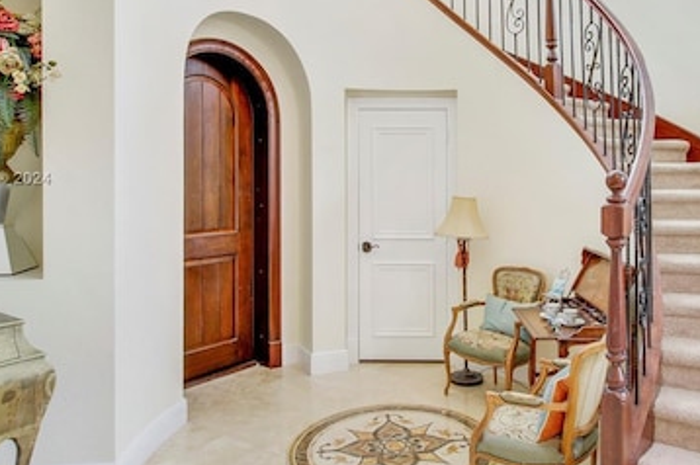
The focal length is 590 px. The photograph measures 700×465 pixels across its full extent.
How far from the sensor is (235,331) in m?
5.18

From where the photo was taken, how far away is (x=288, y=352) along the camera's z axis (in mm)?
5236

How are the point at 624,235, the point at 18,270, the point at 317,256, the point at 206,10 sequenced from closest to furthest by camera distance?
the point at 624,235 < the point at 18,270 < the point at 206,10 < the point at 317,256

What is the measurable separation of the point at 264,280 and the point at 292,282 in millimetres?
229

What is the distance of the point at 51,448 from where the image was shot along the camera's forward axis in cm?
332

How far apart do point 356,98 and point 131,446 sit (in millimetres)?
2969

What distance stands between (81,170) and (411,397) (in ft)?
8.64

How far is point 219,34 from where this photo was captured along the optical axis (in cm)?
455

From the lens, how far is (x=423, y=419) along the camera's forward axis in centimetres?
401

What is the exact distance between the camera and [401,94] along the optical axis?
491 cm

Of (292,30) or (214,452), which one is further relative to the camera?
(292,30)

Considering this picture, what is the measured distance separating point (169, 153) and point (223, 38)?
1.24 meters

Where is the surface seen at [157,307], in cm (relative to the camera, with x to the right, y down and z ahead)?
(-113, 43, 381)

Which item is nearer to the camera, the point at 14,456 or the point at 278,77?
the point at 14,456

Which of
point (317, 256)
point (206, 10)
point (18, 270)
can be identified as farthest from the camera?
point (317, 256)

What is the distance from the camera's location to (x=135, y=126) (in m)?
3.45

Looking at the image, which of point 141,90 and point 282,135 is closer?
point 141,90

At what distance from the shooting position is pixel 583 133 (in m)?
3.96

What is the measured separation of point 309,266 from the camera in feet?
16.2

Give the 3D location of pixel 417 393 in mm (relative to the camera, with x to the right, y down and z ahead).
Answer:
(516, 1170, 4458)

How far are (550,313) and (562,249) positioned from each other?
2.16ft

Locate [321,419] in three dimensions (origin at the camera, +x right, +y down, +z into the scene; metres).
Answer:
(-0.16, 1.21, 4.10)

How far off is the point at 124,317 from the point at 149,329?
0.33 metres
